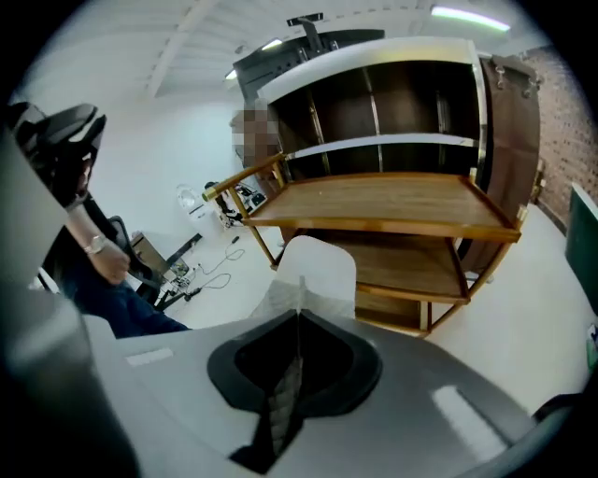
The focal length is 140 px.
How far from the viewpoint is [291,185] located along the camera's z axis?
0.570 meters

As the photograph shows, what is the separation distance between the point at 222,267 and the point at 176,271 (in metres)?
0.729

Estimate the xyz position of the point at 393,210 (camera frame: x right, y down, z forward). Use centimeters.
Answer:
(18.8, -5.8, 25.3)

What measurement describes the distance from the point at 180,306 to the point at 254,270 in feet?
2.849

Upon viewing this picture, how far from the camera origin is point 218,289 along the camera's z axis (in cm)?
113.8

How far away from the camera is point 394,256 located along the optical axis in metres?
0.426

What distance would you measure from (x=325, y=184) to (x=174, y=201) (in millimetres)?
2385

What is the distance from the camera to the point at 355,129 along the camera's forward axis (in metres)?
0.674

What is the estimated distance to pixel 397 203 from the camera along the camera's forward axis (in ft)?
0.878

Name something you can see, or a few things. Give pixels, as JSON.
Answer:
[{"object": "slipper", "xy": [318, 266]}]

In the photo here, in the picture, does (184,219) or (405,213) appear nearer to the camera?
(405,213)

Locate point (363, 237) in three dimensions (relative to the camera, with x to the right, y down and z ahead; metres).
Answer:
(0.249, -0.006, 0.540)

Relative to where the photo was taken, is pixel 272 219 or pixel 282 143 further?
pixel 282 143

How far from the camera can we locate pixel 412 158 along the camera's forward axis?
0.619 meters

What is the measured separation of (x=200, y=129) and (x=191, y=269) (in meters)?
2.263

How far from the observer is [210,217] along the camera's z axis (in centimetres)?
198.3

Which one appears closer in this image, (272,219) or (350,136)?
(272,219)

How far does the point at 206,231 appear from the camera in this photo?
1986mm
